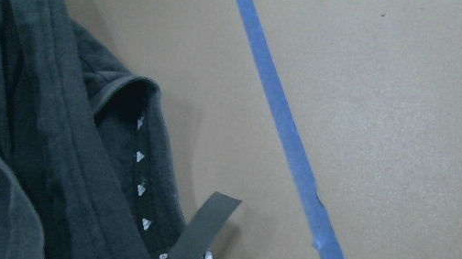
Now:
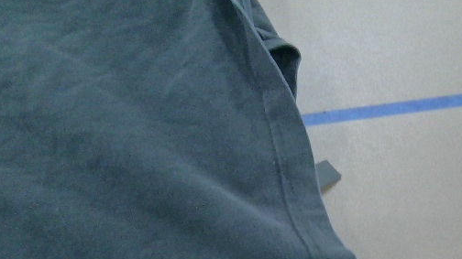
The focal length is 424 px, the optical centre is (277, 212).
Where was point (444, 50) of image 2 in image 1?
out of view
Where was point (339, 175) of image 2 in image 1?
out of view
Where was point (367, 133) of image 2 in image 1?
out of view
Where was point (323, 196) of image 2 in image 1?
out of view
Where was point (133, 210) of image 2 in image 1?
out of view
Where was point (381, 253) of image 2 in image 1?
out of view
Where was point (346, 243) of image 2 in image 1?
out of view
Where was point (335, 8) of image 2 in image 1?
out of view
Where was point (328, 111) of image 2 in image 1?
out of view
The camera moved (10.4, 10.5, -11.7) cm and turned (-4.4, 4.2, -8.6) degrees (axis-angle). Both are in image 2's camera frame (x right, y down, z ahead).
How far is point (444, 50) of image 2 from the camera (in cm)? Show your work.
Same point in image 1: out of view, so can't triangulate
Estimated depth ≈ 31.3 cm
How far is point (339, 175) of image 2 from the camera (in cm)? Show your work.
Same point in image 1: out of view, so can't triangulate
Estimated depth ≈ 27.6 cm
